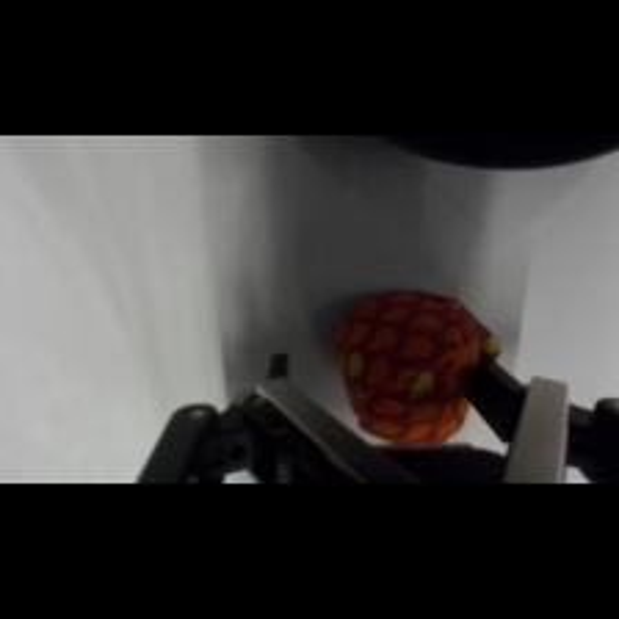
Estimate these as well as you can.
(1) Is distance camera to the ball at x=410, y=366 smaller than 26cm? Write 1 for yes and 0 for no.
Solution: 1
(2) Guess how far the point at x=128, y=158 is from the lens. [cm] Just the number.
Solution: 14.5
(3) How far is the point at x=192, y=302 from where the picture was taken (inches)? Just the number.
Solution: 6.3
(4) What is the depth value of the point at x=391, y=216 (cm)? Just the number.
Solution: 15.4
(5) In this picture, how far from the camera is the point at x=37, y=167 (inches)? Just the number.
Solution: 5.7
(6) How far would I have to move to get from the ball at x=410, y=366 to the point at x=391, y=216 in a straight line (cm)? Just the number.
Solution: 7.1
